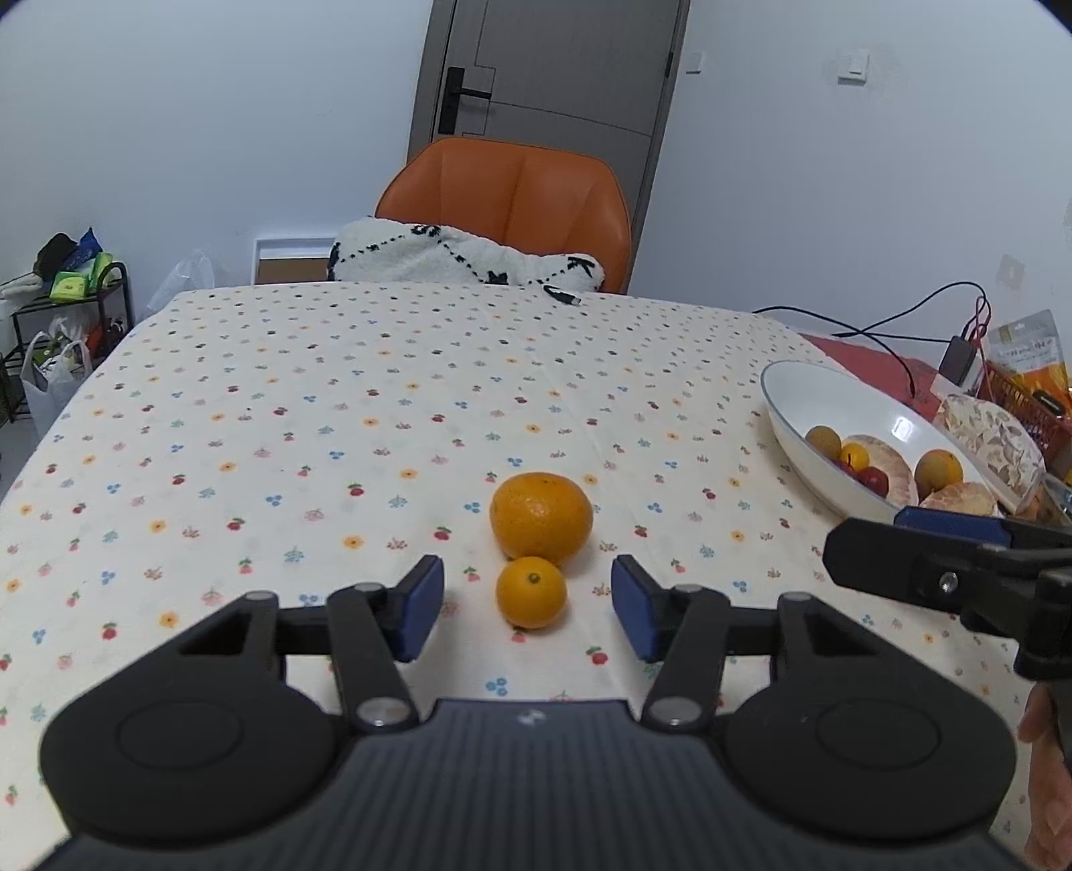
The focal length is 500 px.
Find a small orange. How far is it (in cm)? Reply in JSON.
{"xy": [532, 592], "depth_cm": 15.7}
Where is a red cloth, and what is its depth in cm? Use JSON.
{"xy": [871, 365], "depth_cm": 55.7}
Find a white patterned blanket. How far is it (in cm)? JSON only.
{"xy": [463, 258], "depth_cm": 78.0}
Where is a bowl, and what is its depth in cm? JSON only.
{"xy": [804, 388], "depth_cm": 33.8}
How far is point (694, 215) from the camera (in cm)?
141.8
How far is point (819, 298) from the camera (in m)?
1.012
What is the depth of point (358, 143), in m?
1.284
